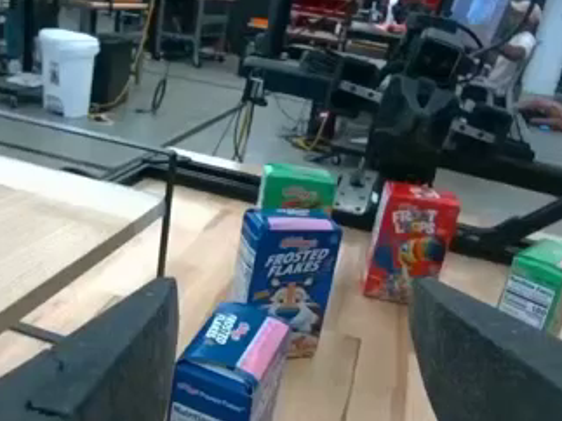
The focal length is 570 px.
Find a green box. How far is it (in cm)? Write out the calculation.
Location: (296, 187)
Edge pixels: (261, 185), (335, 189)
Span in the image = sqrt((335 - 261)^2 + (189 - 185)^2) = 74 px
Actual span: about 7.7 cm
Distance from the camera = focal length * actual span / span in the image = 570 * 7.7 / 74 = 59.3 cm
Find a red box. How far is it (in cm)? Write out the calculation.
Location: (420, 209)
Edge pixels: (400, 301), (423, 186)
Span in the image = sqrt((423 - 400)^2 + (301 - 186)^2) = 117 px
Actual span: about 12.3 cm
Distance from the camera = focal length * actual span / span in the image = 570 * 12.3 / 117 = 59.9 cm
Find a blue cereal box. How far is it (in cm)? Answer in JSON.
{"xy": [230, 362], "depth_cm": 26.4}
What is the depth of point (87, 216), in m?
0.342
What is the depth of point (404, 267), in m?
0.588
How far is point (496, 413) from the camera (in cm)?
7.7
